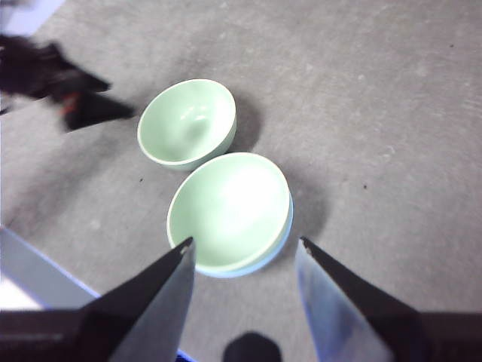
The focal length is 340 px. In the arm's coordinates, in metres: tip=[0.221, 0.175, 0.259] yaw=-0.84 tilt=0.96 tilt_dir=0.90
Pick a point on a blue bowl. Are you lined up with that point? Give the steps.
Blue bowl: pixel (260, 263)
Where the gripper would land, going straight down: (299, 339)
Offset right in the image ≈ -0.027 m
Offset up in the image ≈ 0.058 m
Image right, in the arm's axes = (cos(yaw), sin(yaw)) = (cos(-0.84), sin(-0.84)) = (0.667, -0.745)
Image up, in the arm's axes = (-sin(yaw), cos(yaw)) = (0.745, 0.667)
Move = offset right · image right + offset up · image up = -0.027 · (0.667, -0.745) + 0.058 · (0.745, 0.667) = (0.025, 0.059) m
Target = tip + move = (0.221, 0.175) + (0.025, 0.059) = (0.246, 0.234) m
Distance to move = √(0.025² + 0.059²) = 0.064 m
Lined up (within 0.02 m)? 0.064 ≥ 0.02, so no
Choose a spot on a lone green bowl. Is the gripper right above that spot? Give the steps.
Lone green bowl: pixel (187, 121)
Where the gripper would land, going straight down: (299, 339)
Offset right in the image ≈ -0.142 m
Offset up in the image ≈ 0.291 m
Image right, in the arm's axes = (cos(yaw), sin(yaw)) = (cos(-0.84), sin(-0.84)) = (0.667, -0.745)
Image up, in the arm's axes = (-sin(yaw), cos(yaw)) = (0.745, 0.667)
Move = offset right · image right + offset up · image up = -0.142 · (0.667, -0.745) + 0.291 · (0.745, 0.667) = (0.122, 0.300) m
Target = tip + move = (0.221, 0.175) + (0.122, 0.300) = (0.343, 0.475) m
Distance to move = √(0.122² + 0.300²) = 0.324 m
Lined up (within 0.02 m)? 0.324 ≥ 0.02, so no
